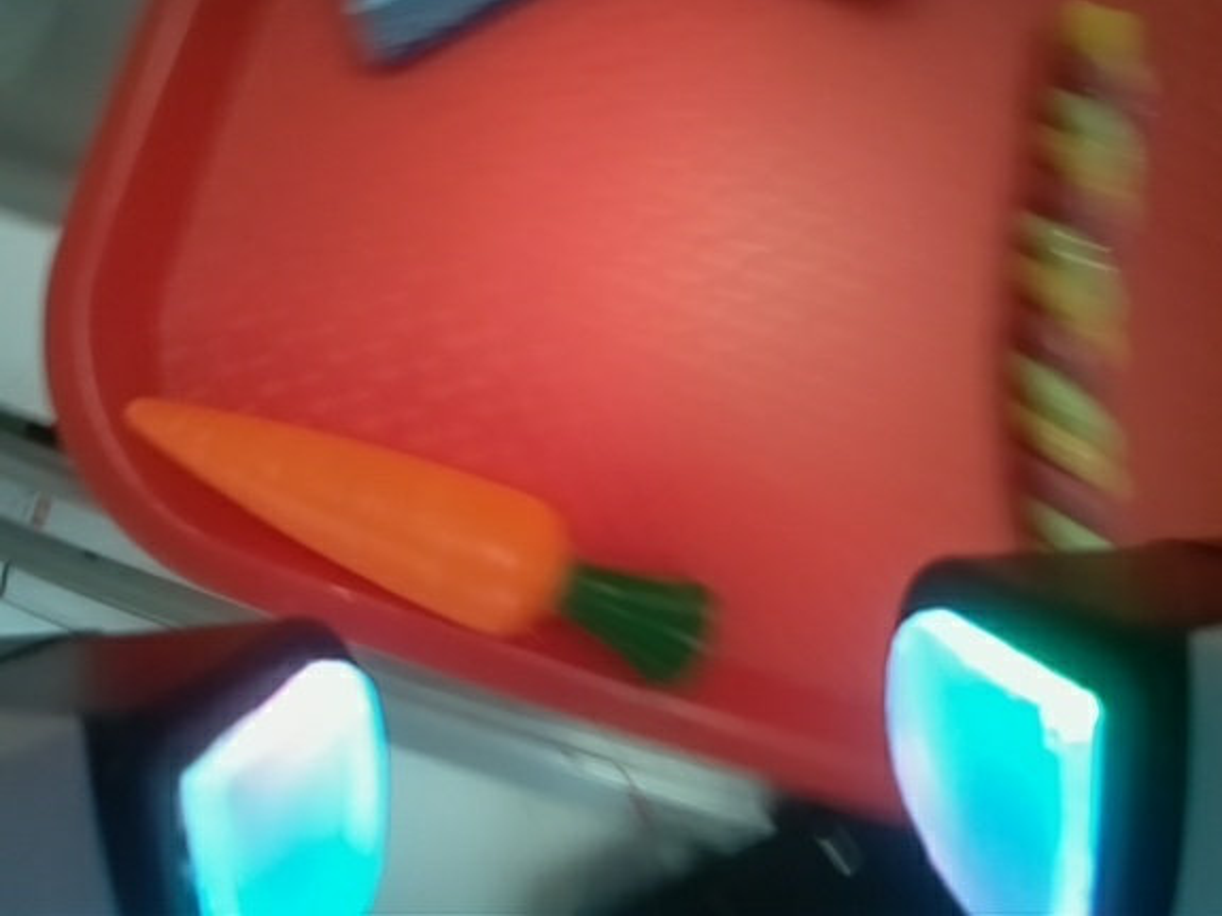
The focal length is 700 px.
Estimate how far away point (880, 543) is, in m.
0.160
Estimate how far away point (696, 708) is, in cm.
14.0
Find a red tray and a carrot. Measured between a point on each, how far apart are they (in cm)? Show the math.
Red tray: pixel (649, 258), depth ≈ 15.6 cm
Carrot: pixel (464, 545), depth ≈ 12.8 cm
Difference across the image ≈ 6.8 cm
Depth difference = 15.6 - 12.8 = 2.8 cm
Total distance = √(difference across the image² + depth difference²) = √(6.8² + 2.8²) = 7.4 cm
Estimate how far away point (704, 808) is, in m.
0.154
